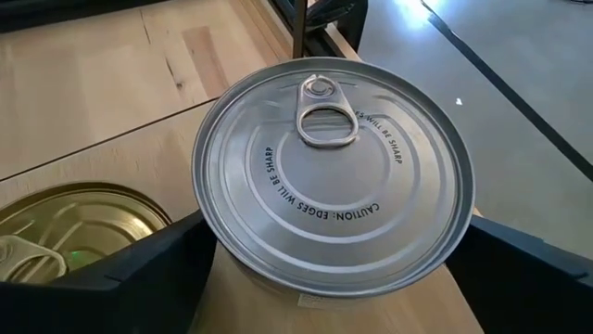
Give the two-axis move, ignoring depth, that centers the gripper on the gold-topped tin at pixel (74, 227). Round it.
12 centimeters to the left, 2 centimeters down
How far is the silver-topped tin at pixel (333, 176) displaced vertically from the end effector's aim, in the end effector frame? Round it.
2 centimeters up
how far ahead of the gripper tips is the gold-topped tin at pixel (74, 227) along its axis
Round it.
3 centimeters
